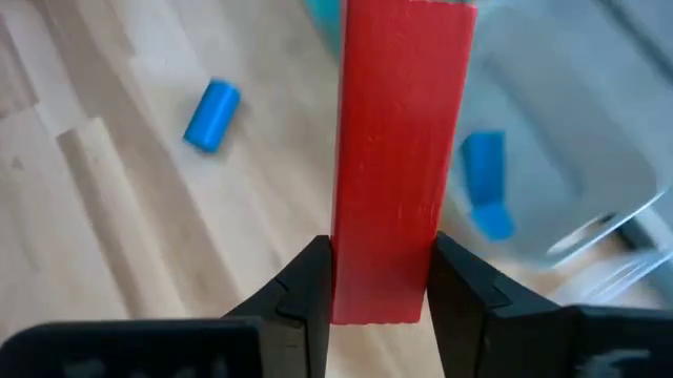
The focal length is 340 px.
The actual distance between the point at [449, 34] and the red bar @ [400, 158] is close to 3.0 centimeters.
The actual distance between the point at [541, 38] and the point at [655, 122] is close to 17.0 centimeters.
The actual distance between the point at [185, 188] and the point at [150, 150] is close to 5.1 centimeters.
